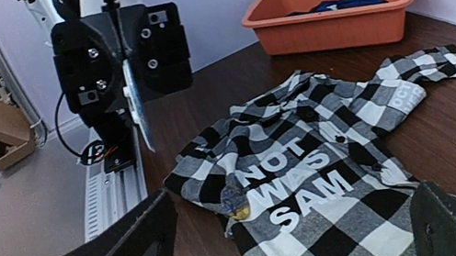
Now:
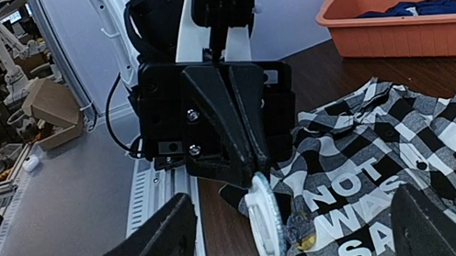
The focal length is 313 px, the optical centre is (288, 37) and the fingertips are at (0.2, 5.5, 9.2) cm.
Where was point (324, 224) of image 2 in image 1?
[256, 196]
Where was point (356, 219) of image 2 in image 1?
[284, 190]
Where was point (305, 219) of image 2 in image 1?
[238, 193]
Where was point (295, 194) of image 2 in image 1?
[228, 172]
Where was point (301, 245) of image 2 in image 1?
[236, 215]
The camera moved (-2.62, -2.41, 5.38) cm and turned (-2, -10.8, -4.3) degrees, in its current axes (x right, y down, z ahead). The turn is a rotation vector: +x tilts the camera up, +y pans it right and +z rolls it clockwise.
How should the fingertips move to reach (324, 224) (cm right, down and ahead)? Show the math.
In image 1: (256, 196)
Lens distortion: too large to triangulate
Depth ≈ 29.0 cm
Right of the camera ≈ 3.9 cm
Down from the camera ≈ 19.8 cm
Offset = (right, down, depth) - fingertips = (3.9, 19.8, 29.0) - (0.2, 5.5, 9.2) = (3.7, 14.3, 19.8) cm
Would closing now pinch that exact spot? no
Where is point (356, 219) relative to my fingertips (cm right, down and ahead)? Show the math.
In image 1: (284, 190)
Lens distortion: too large to triangulate
Depth ≈ 29.0 cm
Right of the camera ≈ 7.3 cm
Down from the camera ≈ 19.5 cm
Offset = (right, down, depth) - fingertips = (7.3, 19.5, 29.0) - (0.2, 5.5, 9.2) = (7.1, 14.0, 19.8) cm
Would closing now pinch that exact spot? no
